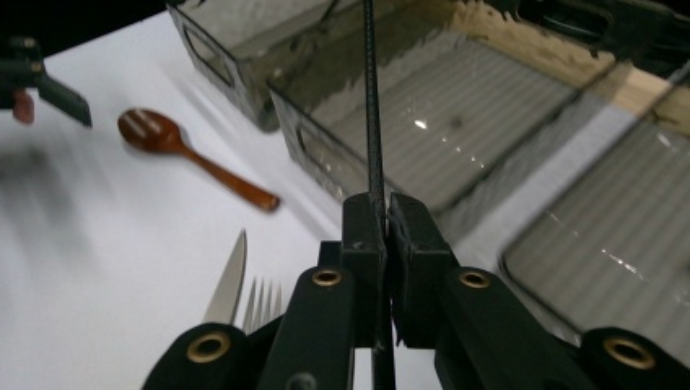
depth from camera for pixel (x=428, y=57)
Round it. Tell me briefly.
In this image, the depth of pixel (x=428, y=57) is roughly 35 cm.
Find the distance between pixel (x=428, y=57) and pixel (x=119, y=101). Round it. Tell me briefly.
The real-world distance between pixel (x=428, y=57) and pixel (x=119, y=101) is approximately 32 cm.
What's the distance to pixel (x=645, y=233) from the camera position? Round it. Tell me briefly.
Pixel (x=645, y=233) is at a depth of 23 cm.
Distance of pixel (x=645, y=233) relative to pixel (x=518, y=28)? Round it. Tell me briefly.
The Euclidean distance from pixel (x=518, y=28) to pixel (x=645, y=233) measures 22 cm.
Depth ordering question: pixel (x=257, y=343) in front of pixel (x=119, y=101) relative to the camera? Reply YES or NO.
YES.
